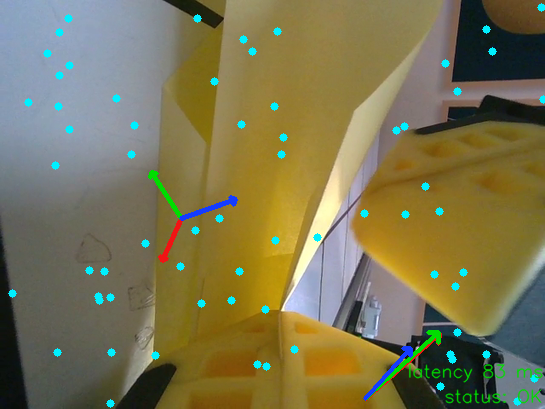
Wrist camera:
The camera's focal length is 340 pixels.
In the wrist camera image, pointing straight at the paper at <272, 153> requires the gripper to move up.
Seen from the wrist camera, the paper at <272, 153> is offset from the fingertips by 1 mm to the left.
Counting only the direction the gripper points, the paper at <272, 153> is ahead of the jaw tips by 13 mm.
